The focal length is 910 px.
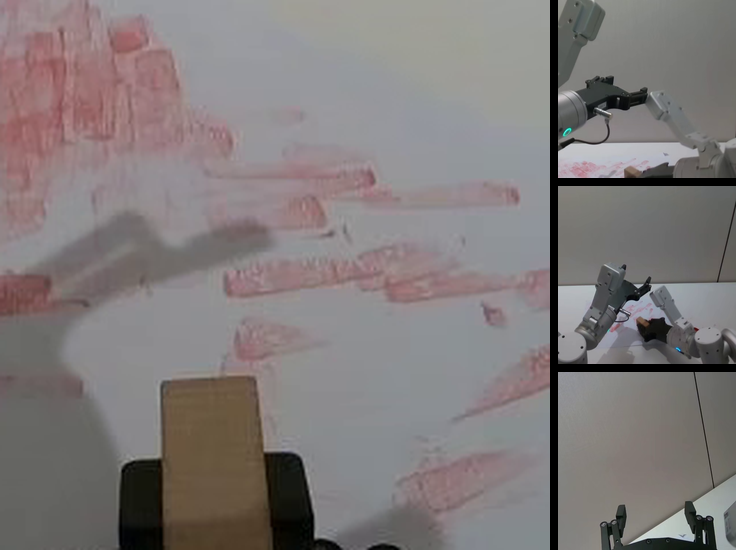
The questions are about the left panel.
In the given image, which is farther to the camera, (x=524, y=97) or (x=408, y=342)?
(x=524, y=97)

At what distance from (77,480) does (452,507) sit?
8.3 cm

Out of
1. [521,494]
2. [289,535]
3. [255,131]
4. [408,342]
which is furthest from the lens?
[255,131]

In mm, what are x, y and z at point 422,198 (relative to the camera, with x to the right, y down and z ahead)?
(40, -21, 254)

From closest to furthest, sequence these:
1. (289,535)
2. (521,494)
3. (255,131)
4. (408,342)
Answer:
(289,535)
(521,494)
(408,342)
(255,131)

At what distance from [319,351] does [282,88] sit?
9.3 cm

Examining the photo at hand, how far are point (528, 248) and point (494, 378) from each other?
1.68 inches

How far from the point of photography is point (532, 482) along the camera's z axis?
0.208 m

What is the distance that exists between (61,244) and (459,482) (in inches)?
4.55

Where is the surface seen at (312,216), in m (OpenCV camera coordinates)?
(0.010, -0.016, 0.248)

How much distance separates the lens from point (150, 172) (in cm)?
25.3

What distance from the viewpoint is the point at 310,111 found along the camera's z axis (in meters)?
0.271

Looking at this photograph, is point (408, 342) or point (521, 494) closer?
point (521, 494)

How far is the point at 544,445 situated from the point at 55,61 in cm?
18.0

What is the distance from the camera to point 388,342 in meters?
0.226

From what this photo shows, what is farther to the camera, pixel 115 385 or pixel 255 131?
pixel 255 131

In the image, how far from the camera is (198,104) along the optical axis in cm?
27.0

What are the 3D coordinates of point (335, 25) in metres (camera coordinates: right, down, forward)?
(0.019, -0.081, 0.294)

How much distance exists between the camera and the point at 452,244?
246 mm

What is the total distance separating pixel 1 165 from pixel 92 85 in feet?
0.134

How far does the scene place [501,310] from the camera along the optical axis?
234 mm

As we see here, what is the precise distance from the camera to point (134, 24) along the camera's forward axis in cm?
29.0

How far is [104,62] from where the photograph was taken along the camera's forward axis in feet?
0.913
